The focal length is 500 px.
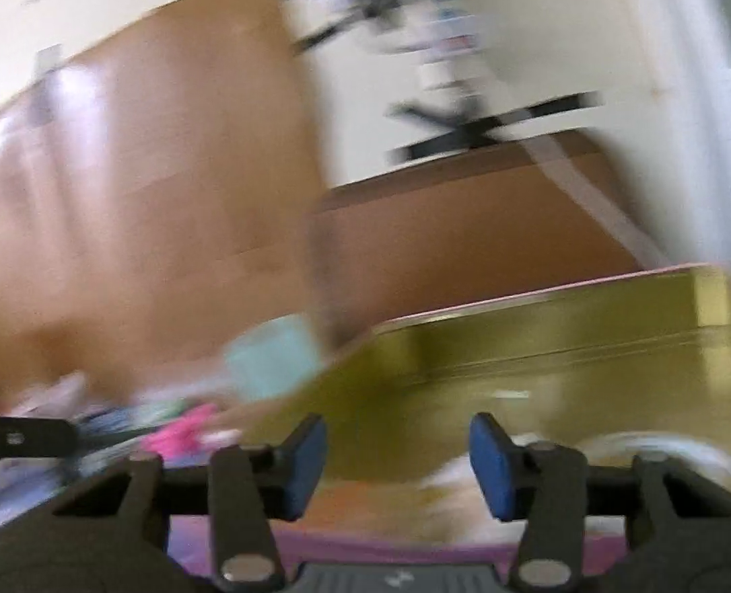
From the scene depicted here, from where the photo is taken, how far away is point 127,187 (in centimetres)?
59.3

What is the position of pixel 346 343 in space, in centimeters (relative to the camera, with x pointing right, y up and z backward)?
(-2.1, -5.1, -55.1)

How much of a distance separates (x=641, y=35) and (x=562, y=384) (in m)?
0.430

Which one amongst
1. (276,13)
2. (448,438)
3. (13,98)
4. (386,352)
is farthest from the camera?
(13,98)

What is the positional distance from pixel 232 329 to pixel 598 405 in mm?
435

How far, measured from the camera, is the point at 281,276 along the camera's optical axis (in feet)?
1.916

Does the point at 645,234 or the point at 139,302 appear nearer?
the point at 645,234

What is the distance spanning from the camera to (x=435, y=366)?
0.465 m

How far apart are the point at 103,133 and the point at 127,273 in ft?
0.637

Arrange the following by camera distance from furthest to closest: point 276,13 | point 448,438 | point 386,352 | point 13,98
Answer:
point 13,98 → point 276,13 → point 386,352 → point 448,438

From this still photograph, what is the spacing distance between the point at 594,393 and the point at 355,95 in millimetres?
403

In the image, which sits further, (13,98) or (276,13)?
(13,98)

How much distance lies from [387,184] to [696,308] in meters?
0.335

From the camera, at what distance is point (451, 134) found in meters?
0.525

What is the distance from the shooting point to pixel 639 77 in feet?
1.582

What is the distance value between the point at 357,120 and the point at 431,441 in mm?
364

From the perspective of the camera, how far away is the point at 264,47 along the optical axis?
53.3 centimetres

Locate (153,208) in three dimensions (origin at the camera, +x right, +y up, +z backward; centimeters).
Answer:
(-27.0, 11.3, -59.3)

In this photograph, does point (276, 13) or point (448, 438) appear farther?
point (276, 13)

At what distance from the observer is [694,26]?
1.359 ft

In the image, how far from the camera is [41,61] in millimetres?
590

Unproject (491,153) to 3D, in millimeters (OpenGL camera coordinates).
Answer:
(133, 153, -508)

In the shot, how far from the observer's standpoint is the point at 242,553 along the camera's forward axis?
0.060 meters
